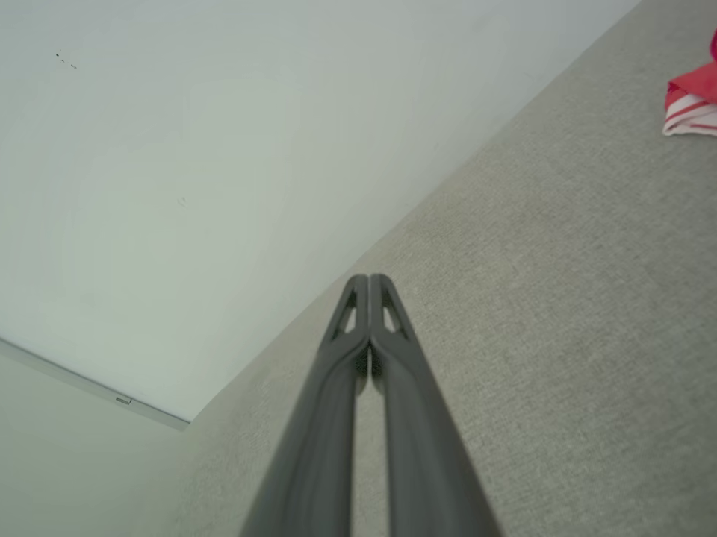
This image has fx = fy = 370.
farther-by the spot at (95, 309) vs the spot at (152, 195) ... 16.5 cm.
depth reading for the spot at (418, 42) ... 53.4 cm.
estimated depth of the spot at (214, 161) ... 64.8 cm.
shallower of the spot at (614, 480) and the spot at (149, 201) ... The spot at (614, 480).
